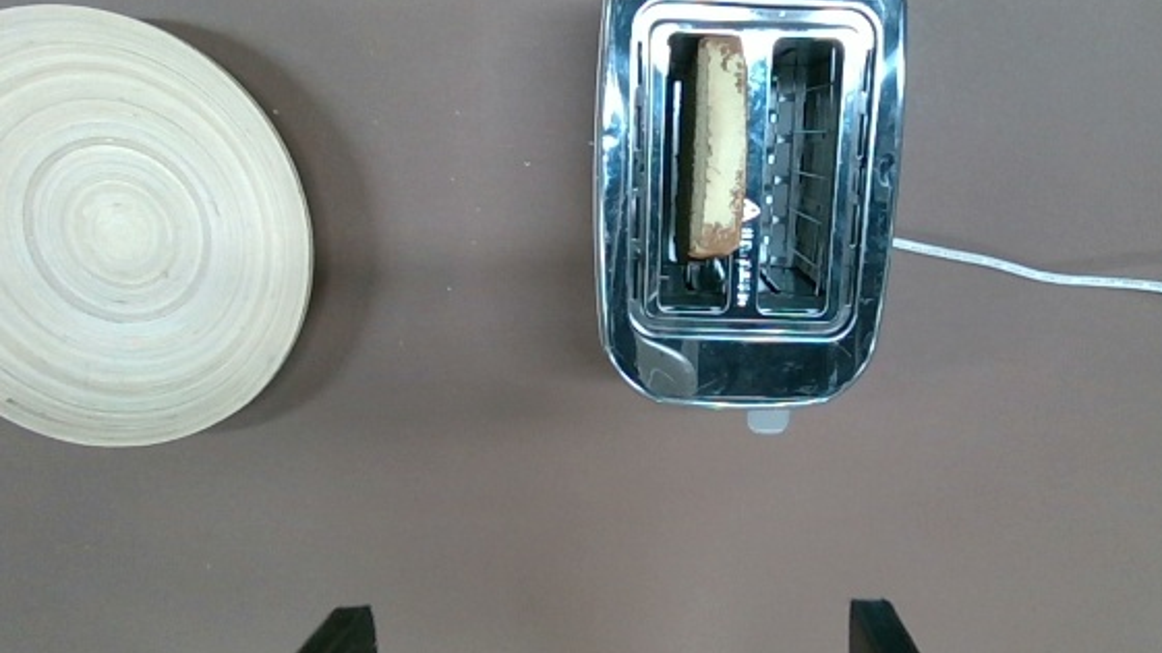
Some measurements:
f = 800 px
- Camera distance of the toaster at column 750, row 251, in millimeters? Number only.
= 415
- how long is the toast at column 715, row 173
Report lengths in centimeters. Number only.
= 10.1
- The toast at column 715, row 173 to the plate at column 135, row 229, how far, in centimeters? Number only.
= 45.5
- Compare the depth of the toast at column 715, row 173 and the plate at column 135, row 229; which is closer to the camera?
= toast
